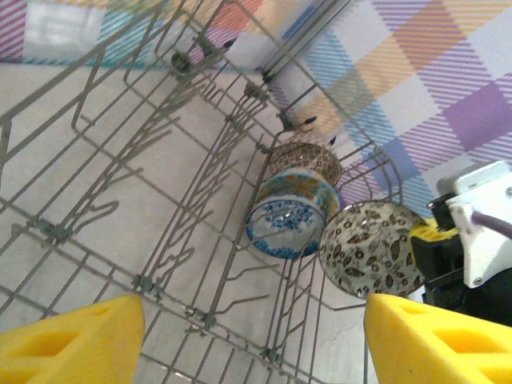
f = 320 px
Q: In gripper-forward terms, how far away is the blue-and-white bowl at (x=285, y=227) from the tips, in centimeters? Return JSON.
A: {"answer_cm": 35.4}
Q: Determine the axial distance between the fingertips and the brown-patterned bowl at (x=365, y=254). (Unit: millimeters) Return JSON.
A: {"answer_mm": 227}
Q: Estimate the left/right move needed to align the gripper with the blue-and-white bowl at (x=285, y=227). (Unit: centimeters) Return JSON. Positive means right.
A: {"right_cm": 5.3}
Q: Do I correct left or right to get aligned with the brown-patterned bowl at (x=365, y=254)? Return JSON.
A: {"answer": "right"}
